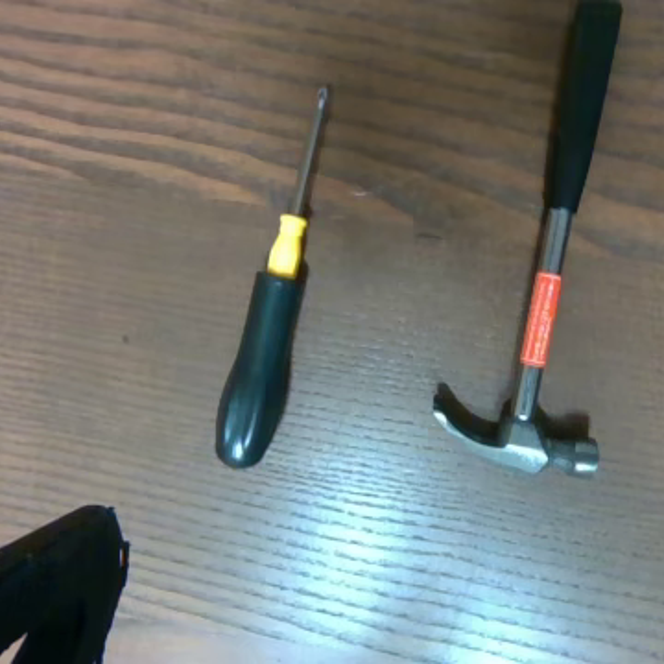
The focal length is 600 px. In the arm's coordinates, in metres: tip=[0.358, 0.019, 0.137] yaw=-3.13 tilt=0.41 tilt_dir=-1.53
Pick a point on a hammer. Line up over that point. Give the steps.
Hammer: pixel (513, 441)
Where the gripper would land: (420, 397)
Gap right in the picture ≈ 0.037 m
Gap up in the picture ≈ -0.014 m
Picture right, in the arm's axes = (cos(yaw), sin(yaw)) = (cos(-3.13), sin(-3.13)) = (-1.000, -0.012)
Picture up, in the arm's axes = (-sin(yaw), cos(yaw)) = (0.012, -1.000)
Move = gap right × picture right + gap up × picture up = 0.037 × (-1.000, -0.012) + (-0.014) × (0.012, -1.000) = (-0.037, 0.014) m
Goal = tip + move = (0.358, 0.019) + (-0.037, 0.014) = (0.321, 0.033) m
Distance to move = √((-0.037)² + 0.014²) = 0.040 m
Lined up already (within 0.02 m)? 0.040 ≥ 0.02, so no
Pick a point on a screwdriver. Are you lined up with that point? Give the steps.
Screwdriver: pixel (255, 386)
Where the gripper would land: (420, 397)
Gap right in the picture ≈ -0.062 m
Gap up in the picture ≈ 0.006 m
Picture right, in the arm's axes = (cos(yaw), sin(yaw)) = (cos(-3.13), sin(-3.13)) = (-1.000, -0.012)
Picture up, in the arm's axes = (-sin(yaw), cos(yaw)) = (0.012, -1.000)
Move = gap right × picture right + gap up × picture up = -0.062 × (-1.000, -0.012) + 0.006 × (0.012, -1.000) = (0.062, -0.005) m
Goal = tip + move = (0.358, 0.019) + (0.062, -0.005) = (0.420, 0.014) m
Distance to move = √(0.062² + (-0.005)²) = 0.062 m
Lined up (within 0.02 m)? 0.062 ≥ 0.02, so no
